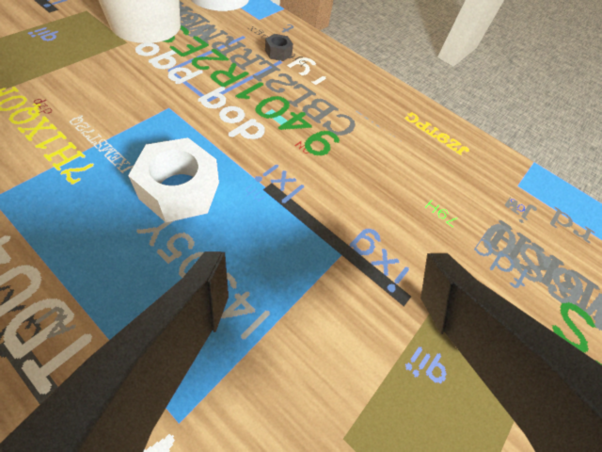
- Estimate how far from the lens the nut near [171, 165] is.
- Around 19.7 centimeters.
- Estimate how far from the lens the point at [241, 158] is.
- Around 21.8 centimeters.
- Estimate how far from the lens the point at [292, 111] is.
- Around 24.7 centimeters.
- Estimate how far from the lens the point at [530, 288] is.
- Around 19.5 centimeters.
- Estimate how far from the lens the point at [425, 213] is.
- Around 21.4 centimeters.
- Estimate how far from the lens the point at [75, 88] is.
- Around 23.1 centimeters.
